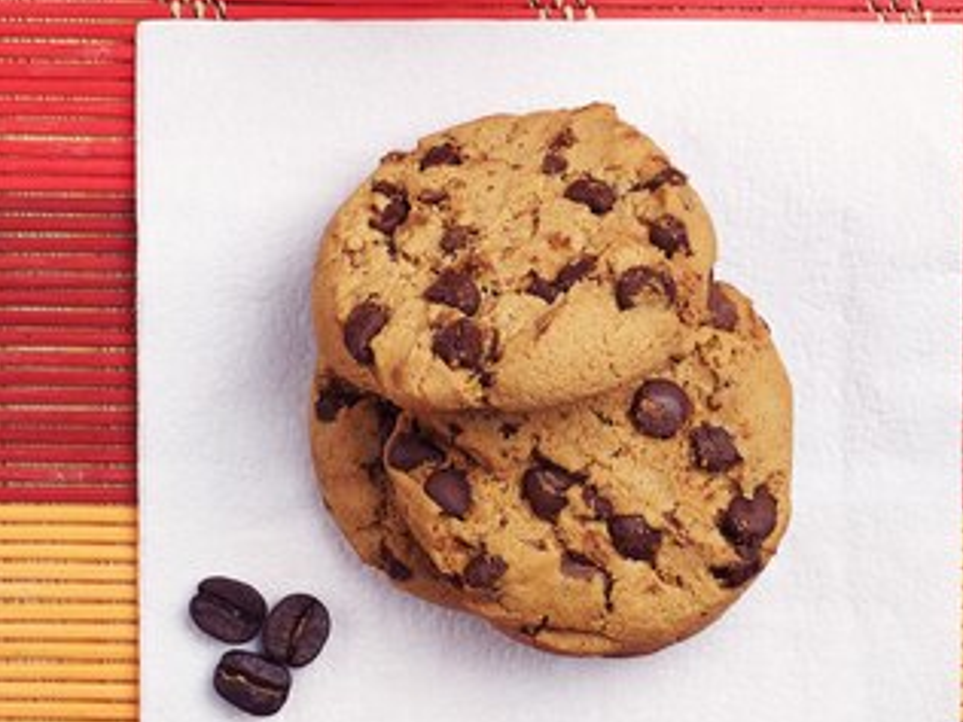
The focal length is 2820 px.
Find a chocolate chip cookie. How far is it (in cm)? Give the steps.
Pixel: (513, 263)
Opposite edges: (315, 315), (708, 217)
Size in pixels = sqrt((708 - 315)^2 + (315 - 217)^2) = 405 px
True size: about 5.9 cm
Distance = focal length * true size / size in pixels = 2820 * 5.9 / 405 = 41.1 cm
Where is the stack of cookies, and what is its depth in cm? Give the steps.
Pixel: (550, 385)
Opposite edges: (434, 135), (665, 641)
Size in pixels = sqrt((665 - 434)^2 + (641 - 135)^2) = 556 px
True size: about 8.2 cm
Distance = focal length * true size / size in pixels = 2820 * 8.2 / 556 = 41.6 cm
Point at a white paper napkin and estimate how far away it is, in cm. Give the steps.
Pixel: (790, 242)
Opposite edges: (144, 376), (955, 455)
Size in pixels = sqrt((955 - 144)^2 + (455 - 376)^2) = 815 px
True size: about 12.8 cm
Distance = focal length * true size / size in pixels = 2820 * 12.8 / 815 = 44.3 cm
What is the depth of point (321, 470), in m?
0.435
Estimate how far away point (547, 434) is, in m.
0.413
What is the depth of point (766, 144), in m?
0.444
